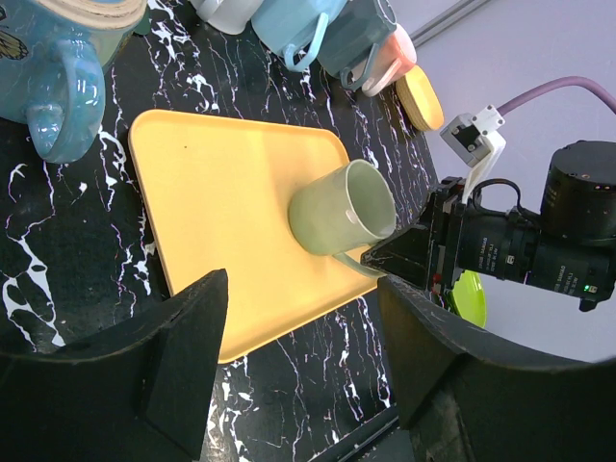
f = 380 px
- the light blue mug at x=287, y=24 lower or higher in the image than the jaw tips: Higher.
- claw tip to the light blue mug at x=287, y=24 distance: 41.4 centimetres.
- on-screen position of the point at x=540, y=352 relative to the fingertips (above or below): Below.
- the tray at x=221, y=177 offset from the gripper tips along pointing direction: 19.6 centimetres.
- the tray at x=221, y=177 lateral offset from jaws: Left by 8.4 centimetres.
